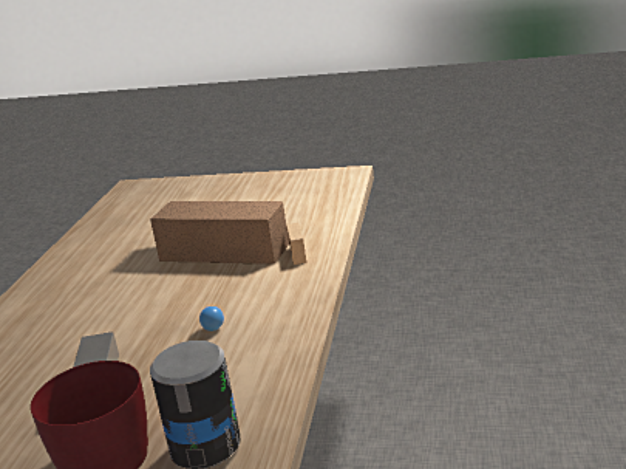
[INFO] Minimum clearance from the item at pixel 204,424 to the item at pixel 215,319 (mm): 186
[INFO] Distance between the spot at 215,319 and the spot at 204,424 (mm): 263
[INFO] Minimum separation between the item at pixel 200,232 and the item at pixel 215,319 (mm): 167
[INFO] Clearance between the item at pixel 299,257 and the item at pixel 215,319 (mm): 173
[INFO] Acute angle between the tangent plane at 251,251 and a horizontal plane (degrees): 90
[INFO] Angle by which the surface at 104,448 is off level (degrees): 85
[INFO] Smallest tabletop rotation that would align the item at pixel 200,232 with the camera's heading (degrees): 70
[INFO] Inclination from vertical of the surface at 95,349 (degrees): 90
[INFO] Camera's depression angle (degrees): 25
